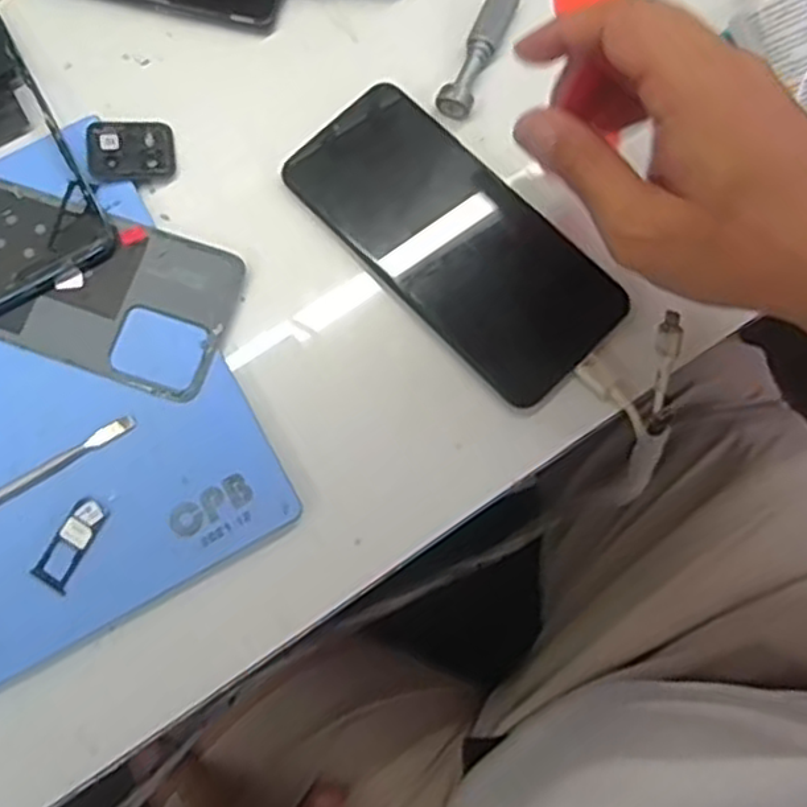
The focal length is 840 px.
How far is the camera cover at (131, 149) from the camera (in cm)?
41.5
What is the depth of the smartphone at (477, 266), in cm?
39.3
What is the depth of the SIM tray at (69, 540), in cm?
35.3
